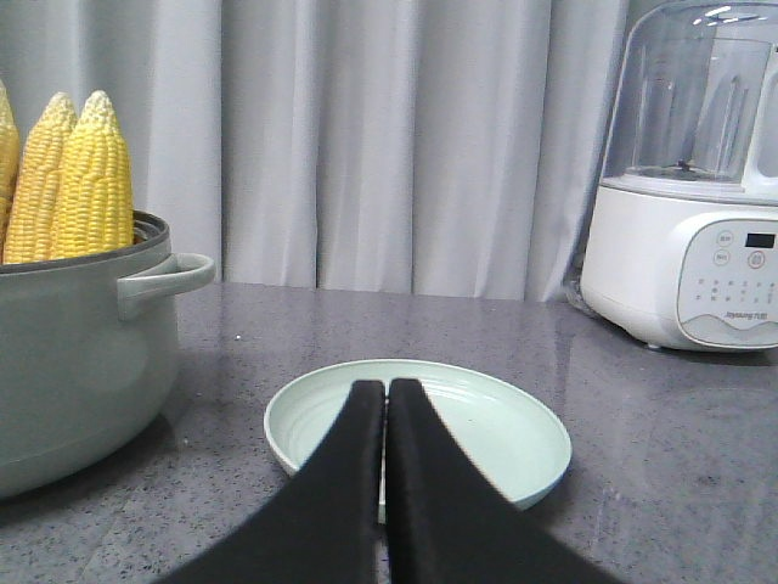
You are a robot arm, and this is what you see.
(1) I'd like to know the vertical offset, gripper frame, from my fingers' line to the pale green plate @ [486, 427]. Measure in centimeters. Round it.
Solution: down: 19
(2) Please tell me the depth of the pale green plate @ [486, 427] as seen from the camera. Measure in centimeters. Round it. Number only.
Solution: 43
(3) is the pale green plate @ [486, 427] on the gripper's right side
Answer yes or no.
Solution: yes
